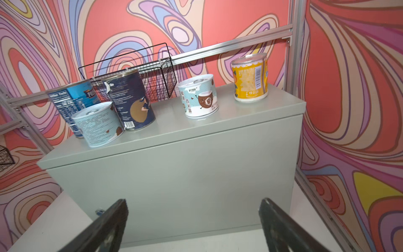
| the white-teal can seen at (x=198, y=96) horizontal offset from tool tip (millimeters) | right 13 |
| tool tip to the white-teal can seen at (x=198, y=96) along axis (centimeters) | 20 |
